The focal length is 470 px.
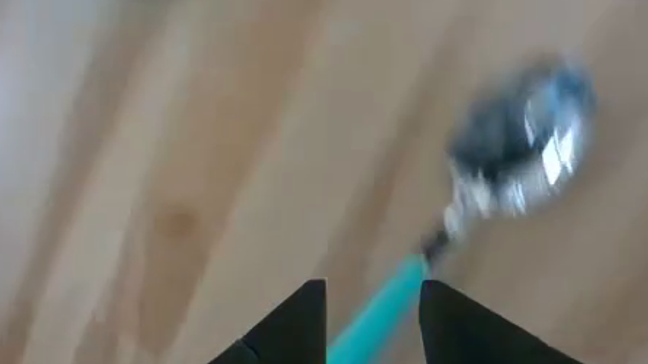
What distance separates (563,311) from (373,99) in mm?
113

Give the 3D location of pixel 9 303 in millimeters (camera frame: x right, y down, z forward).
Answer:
(-166, 64, 243)

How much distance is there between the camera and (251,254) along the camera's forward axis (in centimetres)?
20.9

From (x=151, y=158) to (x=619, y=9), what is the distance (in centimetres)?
19.4

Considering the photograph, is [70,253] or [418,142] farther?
[70,253]

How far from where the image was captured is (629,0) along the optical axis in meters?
0.165

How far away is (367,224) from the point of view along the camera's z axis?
19.5 cm

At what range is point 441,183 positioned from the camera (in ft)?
0.612

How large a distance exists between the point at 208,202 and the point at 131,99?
0.057 metres

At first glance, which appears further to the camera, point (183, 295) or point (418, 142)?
point (183, 295)

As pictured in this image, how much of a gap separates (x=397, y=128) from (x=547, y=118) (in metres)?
0.055

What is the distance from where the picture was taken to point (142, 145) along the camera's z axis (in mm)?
215

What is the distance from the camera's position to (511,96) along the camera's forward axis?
177 millimetres

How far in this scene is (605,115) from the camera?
0.559 feet

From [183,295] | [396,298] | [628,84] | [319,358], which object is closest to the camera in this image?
[319,358]

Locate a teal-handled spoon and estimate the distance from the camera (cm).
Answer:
[511, 148], 17.9 cm

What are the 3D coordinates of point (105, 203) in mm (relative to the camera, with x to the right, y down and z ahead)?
(-103, 11, 223)

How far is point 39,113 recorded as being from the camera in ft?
0.738
